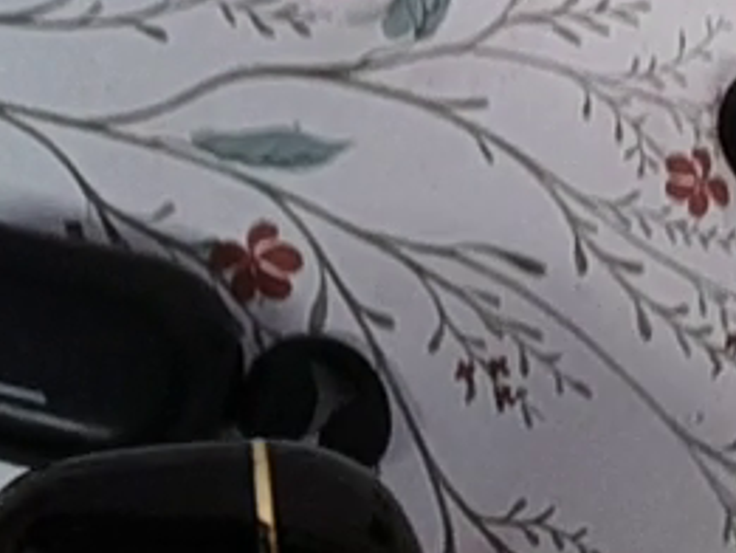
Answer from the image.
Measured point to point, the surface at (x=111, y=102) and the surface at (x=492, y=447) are 9 cm apart.
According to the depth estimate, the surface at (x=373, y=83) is 18 cm from the camera.
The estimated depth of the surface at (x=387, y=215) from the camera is 18 cm.
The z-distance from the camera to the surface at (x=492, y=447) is 17 cm.
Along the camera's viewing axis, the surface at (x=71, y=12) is 17 cm out.
